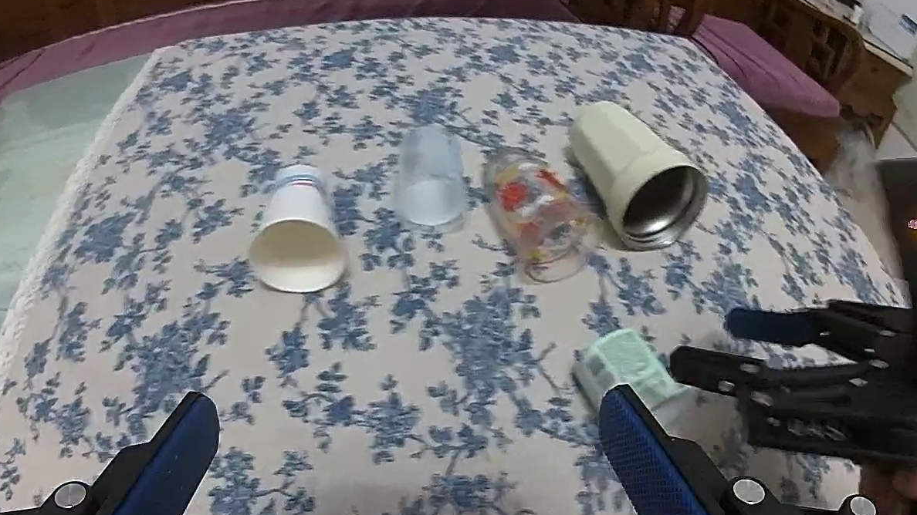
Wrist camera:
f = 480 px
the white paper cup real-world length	88mm
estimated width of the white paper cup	61mm
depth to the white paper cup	324mm
